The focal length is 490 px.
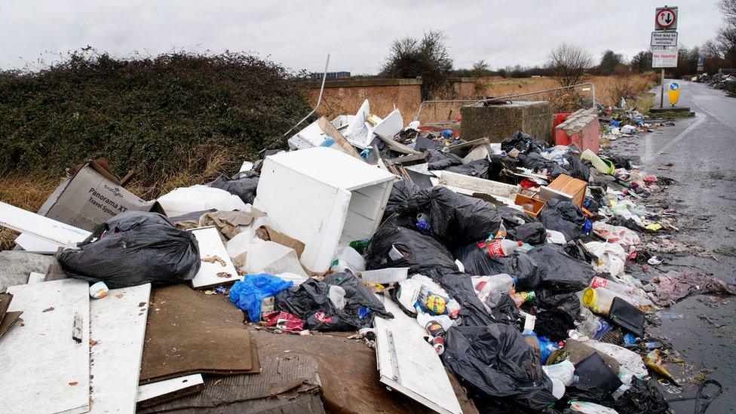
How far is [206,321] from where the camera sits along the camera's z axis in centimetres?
263

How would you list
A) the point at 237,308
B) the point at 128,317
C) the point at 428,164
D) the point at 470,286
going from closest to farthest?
the point at 128,317 → the point at 237,308 → the point at 470,286 → the point at 428,164

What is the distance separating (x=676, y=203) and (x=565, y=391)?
5031mm

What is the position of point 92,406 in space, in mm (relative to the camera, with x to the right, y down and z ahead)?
(-1056, 762, 1878)

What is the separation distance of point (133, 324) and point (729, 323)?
4215 mm

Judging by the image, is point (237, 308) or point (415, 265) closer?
point (237, 308)

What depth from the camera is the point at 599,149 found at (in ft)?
36.9

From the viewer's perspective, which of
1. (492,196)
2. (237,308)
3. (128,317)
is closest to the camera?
(128,317)

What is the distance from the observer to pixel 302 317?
3041 mm

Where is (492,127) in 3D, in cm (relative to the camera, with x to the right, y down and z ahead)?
(231, -148, 907)

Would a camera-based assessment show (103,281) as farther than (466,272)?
No

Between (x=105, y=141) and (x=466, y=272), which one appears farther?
(x=105, y=141)

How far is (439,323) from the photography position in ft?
10.7

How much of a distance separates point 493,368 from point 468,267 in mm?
1289

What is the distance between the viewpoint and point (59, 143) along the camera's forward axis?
6.69 m

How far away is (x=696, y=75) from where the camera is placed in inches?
1921

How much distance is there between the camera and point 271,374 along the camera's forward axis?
220cm

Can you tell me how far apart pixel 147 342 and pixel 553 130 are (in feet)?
31.9

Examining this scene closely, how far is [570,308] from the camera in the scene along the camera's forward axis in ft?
12.7

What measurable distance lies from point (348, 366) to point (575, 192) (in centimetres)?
437

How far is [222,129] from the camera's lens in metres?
7.24

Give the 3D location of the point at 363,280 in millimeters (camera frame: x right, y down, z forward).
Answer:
(-31, 559, 3709)

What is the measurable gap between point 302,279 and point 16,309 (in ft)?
5.31
